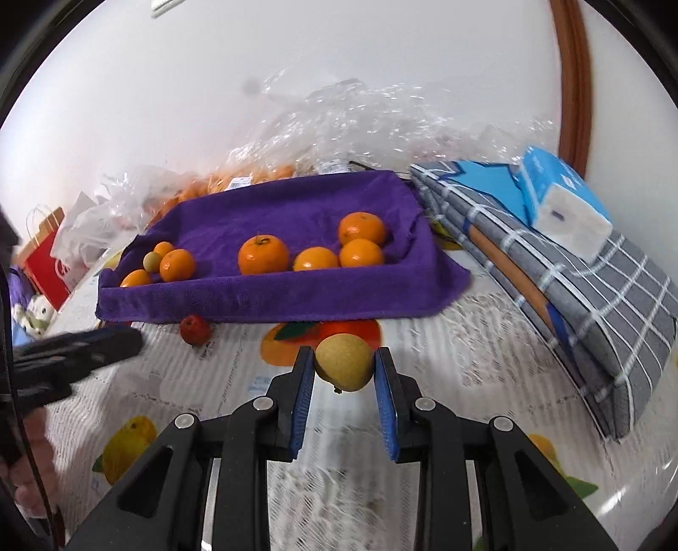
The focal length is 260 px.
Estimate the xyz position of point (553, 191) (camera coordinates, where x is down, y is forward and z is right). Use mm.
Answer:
(-86, 163, 185)

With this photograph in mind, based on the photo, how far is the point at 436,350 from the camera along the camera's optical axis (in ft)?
0.509

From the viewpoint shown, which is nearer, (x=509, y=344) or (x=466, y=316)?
(x=509, y=344)

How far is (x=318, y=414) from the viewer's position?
0.133 m

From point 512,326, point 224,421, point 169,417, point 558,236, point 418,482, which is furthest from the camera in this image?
point 558,236

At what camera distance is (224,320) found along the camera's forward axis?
188 mm

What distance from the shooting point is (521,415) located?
0.366 feet

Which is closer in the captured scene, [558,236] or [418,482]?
[418,482]

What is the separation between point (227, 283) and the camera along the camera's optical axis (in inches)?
6.83

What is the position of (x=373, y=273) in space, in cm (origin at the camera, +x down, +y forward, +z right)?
(-1.0, 16.5, 1.9)

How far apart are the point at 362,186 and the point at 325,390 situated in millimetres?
256

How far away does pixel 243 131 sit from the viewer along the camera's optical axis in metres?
0.402

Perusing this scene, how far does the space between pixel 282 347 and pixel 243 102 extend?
0.458m

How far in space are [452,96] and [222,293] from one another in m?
0.474

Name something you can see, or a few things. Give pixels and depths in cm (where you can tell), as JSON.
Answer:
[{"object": "blue tissue pack", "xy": [559, 198], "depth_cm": 16.4}, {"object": "small red fruit", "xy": [195, 331], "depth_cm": 16.7}, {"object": "red paper bag", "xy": [46, 254]}, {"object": "folded grey checked cloth", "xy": [593, 288]}, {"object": "yellow-green pear", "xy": [344, 368], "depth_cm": 10.1}, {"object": "purple towel-lined tray", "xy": [271, 299], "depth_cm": 17.7}]

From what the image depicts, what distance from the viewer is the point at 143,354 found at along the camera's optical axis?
0.172 metres

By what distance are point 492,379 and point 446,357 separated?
1.30 inches

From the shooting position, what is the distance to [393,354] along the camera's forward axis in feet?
0.517
